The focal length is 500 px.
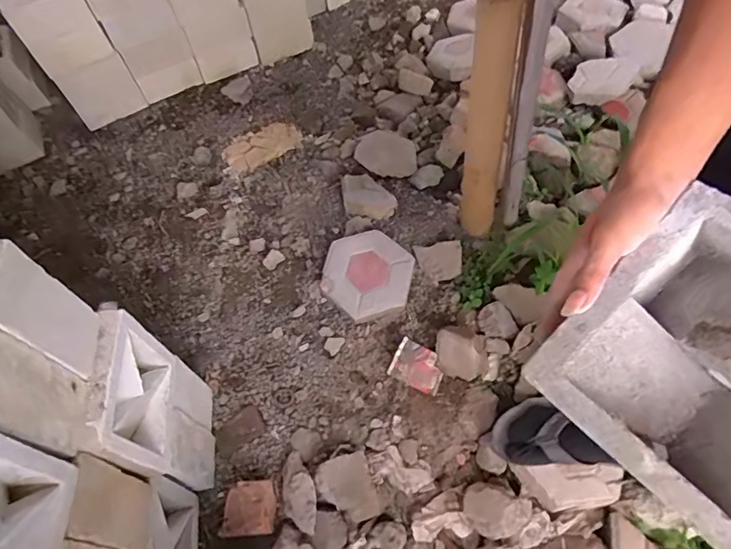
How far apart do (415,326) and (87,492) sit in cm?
69.4

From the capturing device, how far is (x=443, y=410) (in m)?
1.017

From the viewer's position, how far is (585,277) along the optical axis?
1.206 feet

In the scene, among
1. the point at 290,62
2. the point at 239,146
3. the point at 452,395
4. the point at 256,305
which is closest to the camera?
the point at 452,395

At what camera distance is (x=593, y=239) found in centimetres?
37.6

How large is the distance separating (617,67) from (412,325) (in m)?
1.008

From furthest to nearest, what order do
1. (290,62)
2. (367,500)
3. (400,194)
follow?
(290,62) → (400,194) → (367,500)

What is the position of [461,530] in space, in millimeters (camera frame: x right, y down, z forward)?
(173, 459, 899)

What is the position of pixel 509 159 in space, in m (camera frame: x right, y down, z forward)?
(0.304, -0.243, 1.061)

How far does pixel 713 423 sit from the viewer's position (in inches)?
14.71

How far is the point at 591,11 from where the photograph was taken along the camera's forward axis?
169.9 centimetres

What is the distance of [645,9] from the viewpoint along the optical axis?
161.4 centimetres

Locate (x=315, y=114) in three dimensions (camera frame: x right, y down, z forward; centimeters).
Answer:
(-15.5, -49.0, 153.9)

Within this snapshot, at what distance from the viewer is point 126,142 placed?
151.8 cm

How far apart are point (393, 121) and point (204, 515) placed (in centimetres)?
113.1

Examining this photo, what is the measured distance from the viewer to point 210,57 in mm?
1577

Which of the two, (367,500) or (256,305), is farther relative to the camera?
(256,305)

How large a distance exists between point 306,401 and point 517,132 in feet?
2.310

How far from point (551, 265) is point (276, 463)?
695 mm

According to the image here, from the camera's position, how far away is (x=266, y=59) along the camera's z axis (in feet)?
5.653

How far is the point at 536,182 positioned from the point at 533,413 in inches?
25.15

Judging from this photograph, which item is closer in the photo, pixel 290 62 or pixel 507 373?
pixel 507 373

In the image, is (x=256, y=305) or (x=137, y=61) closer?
(x=256, y=305)
